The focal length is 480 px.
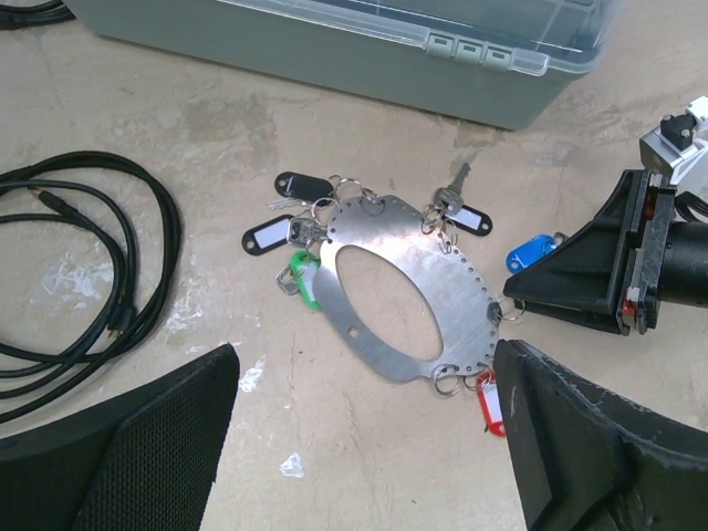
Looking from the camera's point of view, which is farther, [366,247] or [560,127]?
[560,127]

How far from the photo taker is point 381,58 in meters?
0.35

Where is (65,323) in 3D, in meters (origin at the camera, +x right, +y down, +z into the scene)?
(-0.210, 0.043, 0.368)

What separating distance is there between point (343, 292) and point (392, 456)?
128 millimetres

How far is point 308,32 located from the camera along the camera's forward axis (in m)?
0.34

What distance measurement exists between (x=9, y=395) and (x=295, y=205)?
9.47 inches

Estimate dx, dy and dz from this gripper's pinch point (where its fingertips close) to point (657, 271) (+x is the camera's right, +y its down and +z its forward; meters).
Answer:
(0.173, -0.022, 0.115)

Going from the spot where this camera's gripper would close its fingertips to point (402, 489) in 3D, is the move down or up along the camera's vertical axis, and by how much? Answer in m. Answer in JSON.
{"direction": "down", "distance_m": 0.137}

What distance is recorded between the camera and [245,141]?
0.41 m

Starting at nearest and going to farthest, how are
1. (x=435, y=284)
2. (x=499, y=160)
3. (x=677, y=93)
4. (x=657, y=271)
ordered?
(x=657, y=271) → (x=435, y=284) → (x=499, y=160) → (x=677, y=93)

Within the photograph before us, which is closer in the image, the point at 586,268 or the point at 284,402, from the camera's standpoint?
the point at 586,268

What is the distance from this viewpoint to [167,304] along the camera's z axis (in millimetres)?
374

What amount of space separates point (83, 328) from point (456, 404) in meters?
0.28

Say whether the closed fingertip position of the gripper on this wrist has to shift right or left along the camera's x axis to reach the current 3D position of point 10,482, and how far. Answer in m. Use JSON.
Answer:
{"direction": "left", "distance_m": 0.047}

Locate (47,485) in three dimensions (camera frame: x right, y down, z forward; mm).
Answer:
(-39, 28, 65)

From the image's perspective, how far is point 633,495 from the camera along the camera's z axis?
6.2 centimetres

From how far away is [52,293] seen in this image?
374 millimetres

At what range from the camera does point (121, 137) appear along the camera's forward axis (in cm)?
41.2

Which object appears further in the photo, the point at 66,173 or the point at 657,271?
the point at 66,173

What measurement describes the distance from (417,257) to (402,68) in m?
0.15

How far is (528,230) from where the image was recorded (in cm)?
39.8

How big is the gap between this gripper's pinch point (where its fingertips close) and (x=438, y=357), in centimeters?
23.0

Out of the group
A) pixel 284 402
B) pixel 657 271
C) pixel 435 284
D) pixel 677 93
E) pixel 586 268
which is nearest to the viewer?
pixel 657 271

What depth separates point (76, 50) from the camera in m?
0.43

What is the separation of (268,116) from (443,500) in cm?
34.1

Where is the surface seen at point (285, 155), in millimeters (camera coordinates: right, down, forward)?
(-56, -93, 411)

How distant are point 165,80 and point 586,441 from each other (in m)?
0.45
